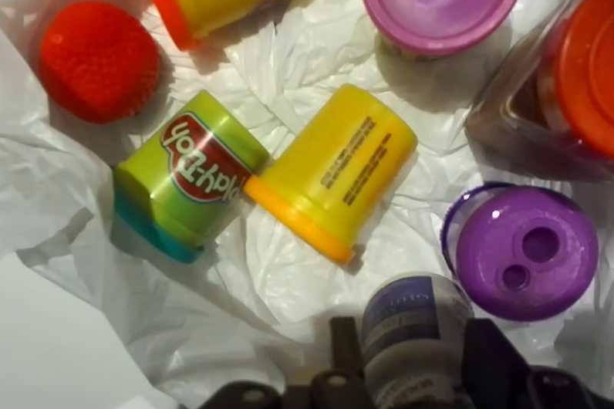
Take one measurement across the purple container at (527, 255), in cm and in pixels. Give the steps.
Actual size: about 4.4 cm
Edge pixels: (510, 319), (526, 187)
Size in pixels = sqrt((526 - 510)^2 + (319 - 187)^2) = 133 px
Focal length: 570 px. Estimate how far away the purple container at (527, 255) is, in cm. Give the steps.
Depth = focal length * actual size / size in pixels = 570 * 4.4 / 133 = 18.9 cm
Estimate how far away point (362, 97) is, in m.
0.21
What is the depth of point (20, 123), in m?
0.18
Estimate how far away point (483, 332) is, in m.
0.16
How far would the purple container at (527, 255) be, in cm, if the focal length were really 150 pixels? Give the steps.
Depth = focal length * actual size / size in pixels = 150 * 4.4 / 133 = 5.0 cm
